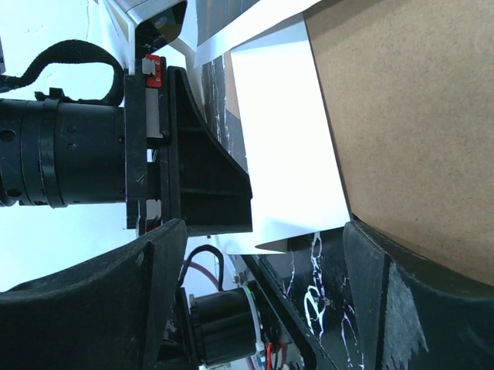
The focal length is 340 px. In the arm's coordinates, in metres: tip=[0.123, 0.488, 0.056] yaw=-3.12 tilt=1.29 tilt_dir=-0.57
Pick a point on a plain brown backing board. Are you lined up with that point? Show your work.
Plain brown backing board: at (465, 80)
Going straight down, the gripper lands at: (326, 218)
Gap right in the image ≈ 0.060 m
Gap up in the image ≈ 0.063 m
Image right, in the arm's axes = (cos(yaw), sin(yaw)) = (cos(-3.12), sin(-3.12)) = (-1.000, -0.022)
Image up, in the arm's axes = (-sin(yaw), cos(yaw)) = (0.022, -1.000)
Move = gap right × image right + gap up × image up = 0.060 × (-1.000, -0.022) + 0.063 × (0.022, -1.000) = (-0.059, -0.064) m
New position = tip + move = (0.123, 0.488) + (-0.059, -0.064) = (0.064, 0.424) m
Length of the move = √((-0.059)² + (-0.064)²) = 0.087 m
Lined up (within 0.02 m)? 0.087 ≥ 0.02, so no
